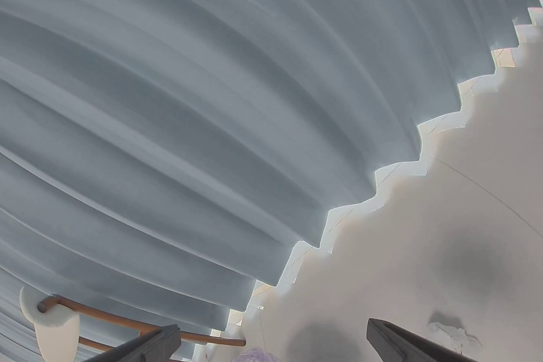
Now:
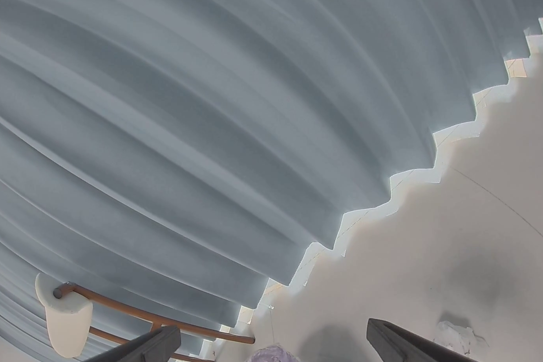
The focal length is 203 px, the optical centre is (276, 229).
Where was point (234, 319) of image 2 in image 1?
[224, 323]
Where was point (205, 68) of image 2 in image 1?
[176, 65]
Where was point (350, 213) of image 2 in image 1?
[335, 210]
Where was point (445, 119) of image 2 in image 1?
[429, 110]
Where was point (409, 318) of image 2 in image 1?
[399, 316]
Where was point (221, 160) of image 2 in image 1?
[197, 161]
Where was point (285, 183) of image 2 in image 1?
[266, 182]
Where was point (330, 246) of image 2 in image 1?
[316, 244]
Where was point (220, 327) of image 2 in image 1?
[210, 331]
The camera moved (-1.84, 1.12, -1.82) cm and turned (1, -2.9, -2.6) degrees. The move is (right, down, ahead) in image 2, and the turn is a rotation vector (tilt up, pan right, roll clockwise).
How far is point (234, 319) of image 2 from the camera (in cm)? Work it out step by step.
Same point in image 1: (224, 323)
Lens distortion: too large to triangulate
Depth by eye ≈ 87.1 cm
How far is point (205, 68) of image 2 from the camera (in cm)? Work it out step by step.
Same point in image 1: (176, 65)
Lens distortion: too large to triangulate
Depth by eye ≈ 33.7 cm
